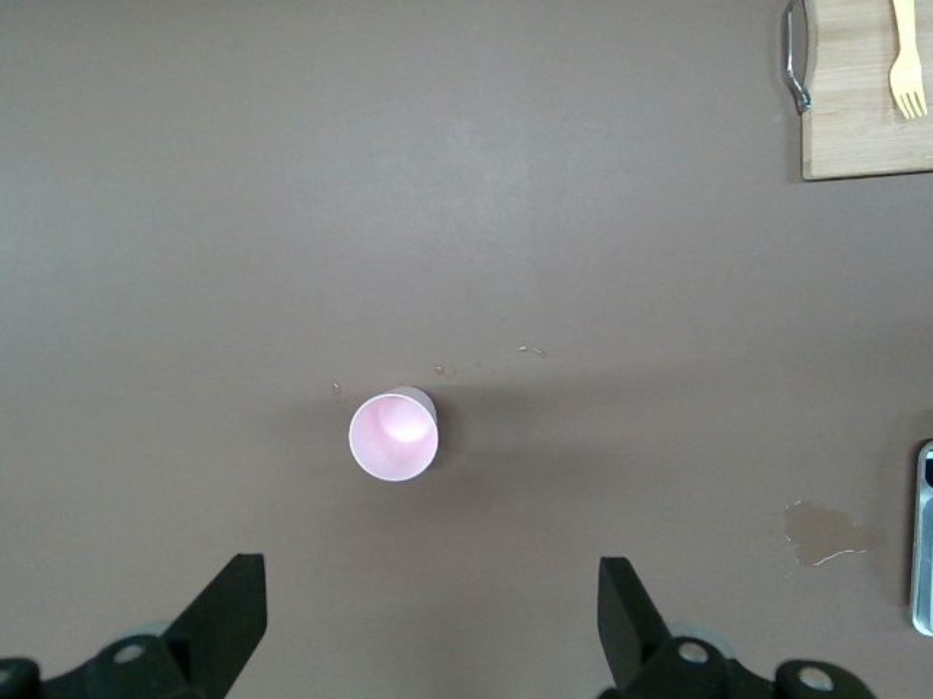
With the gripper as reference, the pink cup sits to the left.
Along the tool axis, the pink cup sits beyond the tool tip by 14.8 inches.
